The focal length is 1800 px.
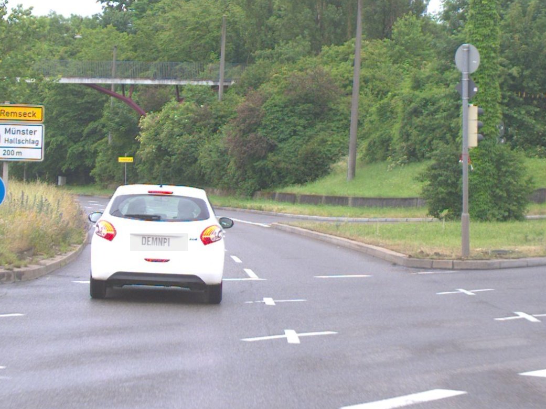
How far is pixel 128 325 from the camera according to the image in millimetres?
18934

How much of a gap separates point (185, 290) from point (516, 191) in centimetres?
3592

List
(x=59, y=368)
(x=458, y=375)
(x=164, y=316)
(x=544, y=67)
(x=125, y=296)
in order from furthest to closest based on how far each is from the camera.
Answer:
(x=544, y=67) > (x=125, y=296) > (x=164, y=316) > (x=458, y=375) > (x=59, y=368)

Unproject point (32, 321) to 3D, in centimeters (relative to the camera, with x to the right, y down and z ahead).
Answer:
(-255, 123, 1896)

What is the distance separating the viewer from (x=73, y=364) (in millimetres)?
15125

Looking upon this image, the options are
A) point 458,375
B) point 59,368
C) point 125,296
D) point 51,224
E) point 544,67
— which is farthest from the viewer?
point 544,67

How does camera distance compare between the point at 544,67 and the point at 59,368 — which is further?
the point at 544,67

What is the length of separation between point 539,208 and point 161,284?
122ft

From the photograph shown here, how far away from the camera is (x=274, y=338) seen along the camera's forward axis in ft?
59.7

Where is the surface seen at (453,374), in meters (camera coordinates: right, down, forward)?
(1.51, 1.42, 15.16)

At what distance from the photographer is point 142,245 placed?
2149 cm

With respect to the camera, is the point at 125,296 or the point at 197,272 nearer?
the point at 197,272

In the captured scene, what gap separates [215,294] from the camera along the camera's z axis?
72.1ft

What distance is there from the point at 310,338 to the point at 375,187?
61836mm

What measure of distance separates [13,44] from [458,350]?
50136mm

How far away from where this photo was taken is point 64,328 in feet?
61.3

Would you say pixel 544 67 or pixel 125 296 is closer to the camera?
pixel 125 296

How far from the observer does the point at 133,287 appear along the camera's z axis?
71.9 ft

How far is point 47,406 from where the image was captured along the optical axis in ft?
40.0

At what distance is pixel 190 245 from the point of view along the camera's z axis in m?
21.5

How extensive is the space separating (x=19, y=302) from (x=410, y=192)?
54190 millimetres

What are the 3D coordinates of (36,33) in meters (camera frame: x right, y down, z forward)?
(-8.81, -6.34, 66.75)

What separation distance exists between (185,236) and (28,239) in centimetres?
710
